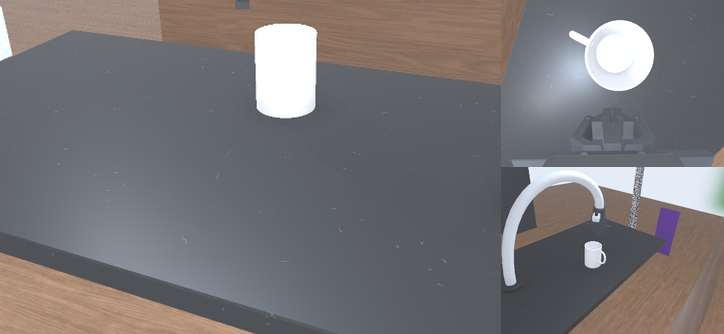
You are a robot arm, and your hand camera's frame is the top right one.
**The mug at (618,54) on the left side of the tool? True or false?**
false

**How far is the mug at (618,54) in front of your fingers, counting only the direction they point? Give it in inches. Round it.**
~6 in

